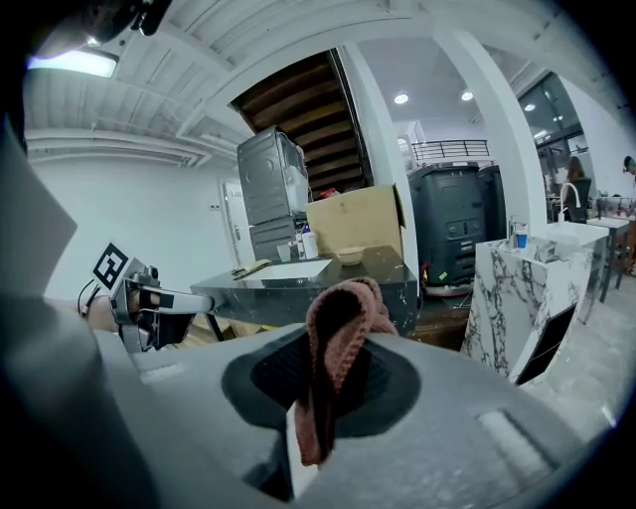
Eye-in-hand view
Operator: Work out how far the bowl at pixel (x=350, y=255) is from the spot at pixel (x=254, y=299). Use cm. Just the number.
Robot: 37.3
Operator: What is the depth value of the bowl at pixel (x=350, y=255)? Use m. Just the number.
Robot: 0.539
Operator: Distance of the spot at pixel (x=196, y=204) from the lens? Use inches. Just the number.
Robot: 79.4
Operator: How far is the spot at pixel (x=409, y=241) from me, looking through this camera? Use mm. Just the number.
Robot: 926
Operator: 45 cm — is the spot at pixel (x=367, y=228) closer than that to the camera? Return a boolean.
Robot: False
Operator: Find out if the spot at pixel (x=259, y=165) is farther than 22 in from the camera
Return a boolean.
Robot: True
